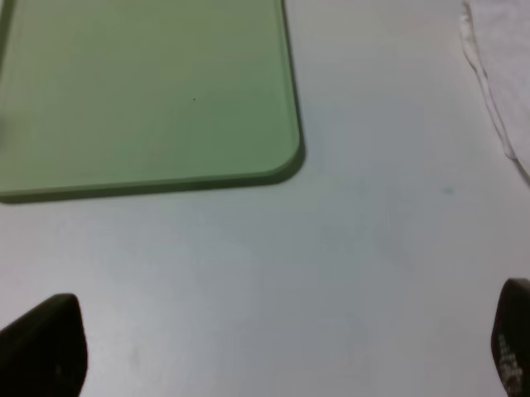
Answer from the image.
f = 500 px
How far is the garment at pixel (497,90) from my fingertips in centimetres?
37.5

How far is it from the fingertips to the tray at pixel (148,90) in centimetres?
34.9

